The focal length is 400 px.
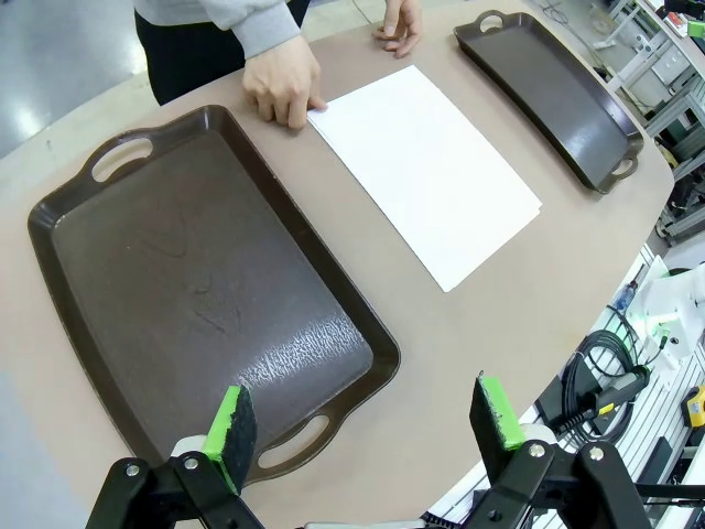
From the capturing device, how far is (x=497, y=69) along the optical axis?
0.618 m

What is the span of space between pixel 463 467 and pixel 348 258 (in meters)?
0.277

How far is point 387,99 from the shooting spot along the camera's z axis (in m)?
0.539

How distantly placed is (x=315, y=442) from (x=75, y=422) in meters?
0.260

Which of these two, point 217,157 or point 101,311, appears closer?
point 101,311

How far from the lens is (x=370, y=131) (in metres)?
0.514

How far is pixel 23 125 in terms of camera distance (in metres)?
1.294

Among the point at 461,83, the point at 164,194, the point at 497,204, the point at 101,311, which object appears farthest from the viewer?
the point at 461,83

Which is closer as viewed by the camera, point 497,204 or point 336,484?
point 336,484

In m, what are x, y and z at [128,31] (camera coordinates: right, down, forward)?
(-1.121, -1.194, 1.549)

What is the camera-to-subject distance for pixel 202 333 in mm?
387

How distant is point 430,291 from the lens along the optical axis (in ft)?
1.515

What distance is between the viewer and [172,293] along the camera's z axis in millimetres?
392

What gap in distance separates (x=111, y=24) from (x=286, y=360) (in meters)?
2.137

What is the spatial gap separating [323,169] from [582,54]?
3.071m

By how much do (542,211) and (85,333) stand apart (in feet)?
2.027

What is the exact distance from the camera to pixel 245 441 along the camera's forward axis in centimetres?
11.6

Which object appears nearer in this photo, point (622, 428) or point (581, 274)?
point (581, 274)

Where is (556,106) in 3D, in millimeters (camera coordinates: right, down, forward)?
(385, -297, 628)

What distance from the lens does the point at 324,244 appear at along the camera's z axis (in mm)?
420

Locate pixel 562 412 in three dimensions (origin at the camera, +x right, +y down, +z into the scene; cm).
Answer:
(37.3, 25.5, 59.6)

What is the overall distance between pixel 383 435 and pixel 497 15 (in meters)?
0.784

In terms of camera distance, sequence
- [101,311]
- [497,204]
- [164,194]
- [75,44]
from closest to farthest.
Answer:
[101,311], [164,194], [497,204], [75,44]
